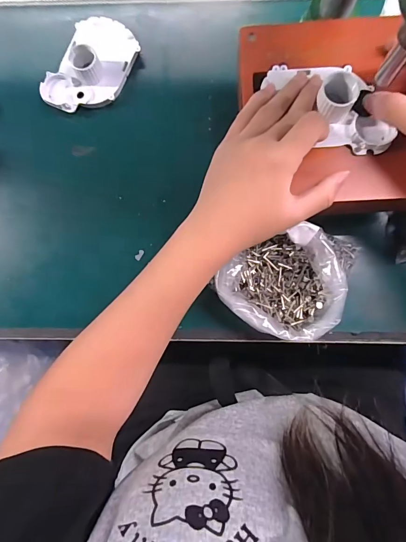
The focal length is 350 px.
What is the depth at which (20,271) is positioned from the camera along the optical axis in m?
0.36

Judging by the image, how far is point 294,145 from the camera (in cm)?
24.1

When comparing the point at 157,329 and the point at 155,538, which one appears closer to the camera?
the point at 155,538

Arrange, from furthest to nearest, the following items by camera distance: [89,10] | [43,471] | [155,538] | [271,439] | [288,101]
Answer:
[89,10]
[271,439]
[288,101]
[43,471]
[155,538]

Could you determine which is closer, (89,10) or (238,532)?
(238,532)

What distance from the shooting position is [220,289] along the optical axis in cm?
29.8

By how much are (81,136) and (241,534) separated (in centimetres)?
36.2

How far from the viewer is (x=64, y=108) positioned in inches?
13.59

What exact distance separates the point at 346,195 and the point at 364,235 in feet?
0.32

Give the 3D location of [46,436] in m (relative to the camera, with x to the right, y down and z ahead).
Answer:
(-0.114, 0.120, 0.254)

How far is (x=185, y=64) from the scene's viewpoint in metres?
0.36

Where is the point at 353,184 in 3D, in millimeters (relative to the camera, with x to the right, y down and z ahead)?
(120, -68, 278)

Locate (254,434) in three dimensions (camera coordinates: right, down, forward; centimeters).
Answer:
(4.4, 13.9, 29.8)

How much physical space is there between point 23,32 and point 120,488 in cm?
43.2

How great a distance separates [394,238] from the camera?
34.8 cm

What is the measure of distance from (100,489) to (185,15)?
43.7cm

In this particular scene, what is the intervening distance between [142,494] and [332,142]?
11.45 inches

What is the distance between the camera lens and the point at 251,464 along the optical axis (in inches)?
10.40

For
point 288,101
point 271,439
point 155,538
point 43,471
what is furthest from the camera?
point 271,439

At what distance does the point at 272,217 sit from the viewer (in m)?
0.26

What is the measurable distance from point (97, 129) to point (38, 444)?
0.950 feet

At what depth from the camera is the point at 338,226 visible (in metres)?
0.37

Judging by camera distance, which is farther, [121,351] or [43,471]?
[121,351]
